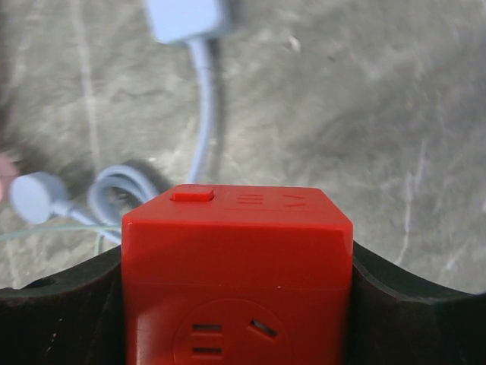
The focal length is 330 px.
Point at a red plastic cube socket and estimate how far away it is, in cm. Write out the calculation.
Location: (237, 251)
Edges: (122, 274), (351, 274)
Apparent span = 351 − 122 = 229 px
Real span ≈ 5.8 cm
Depth = focal length × real span ÷ apparent span = 330 × 5.8 ÷ 229 = 8.4 cm
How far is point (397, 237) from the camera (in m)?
0.217
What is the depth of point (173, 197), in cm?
10.4
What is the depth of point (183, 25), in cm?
19.2
